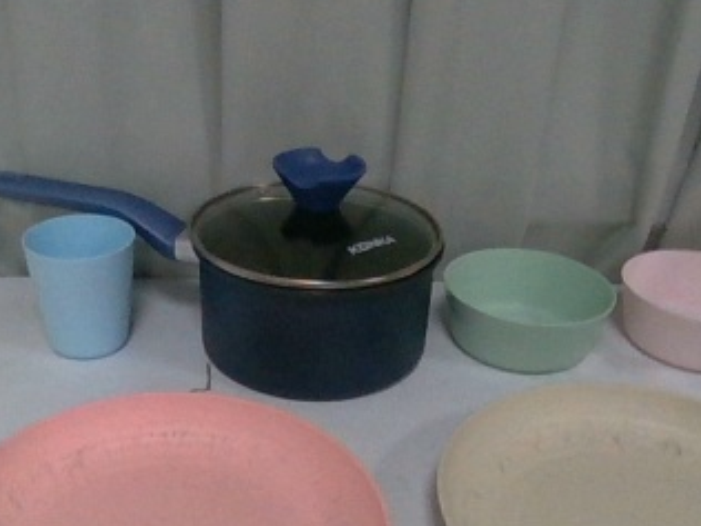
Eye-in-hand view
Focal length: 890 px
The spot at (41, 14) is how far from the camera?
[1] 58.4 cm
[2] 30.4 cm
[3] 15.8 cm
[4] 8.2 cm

1

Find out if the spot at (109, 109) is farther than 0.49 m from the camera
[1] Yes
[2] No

1

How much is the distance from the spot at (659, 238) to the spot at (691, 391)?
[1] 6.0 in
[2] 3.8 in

1

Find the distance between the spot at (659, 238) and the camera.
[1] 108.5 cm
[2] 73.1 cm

2

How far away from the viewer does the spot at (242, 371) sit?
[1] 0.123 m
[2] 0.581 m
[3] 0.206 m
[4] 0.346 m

2

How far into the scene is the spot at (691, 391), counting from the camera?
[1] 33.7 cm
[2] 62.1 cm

2

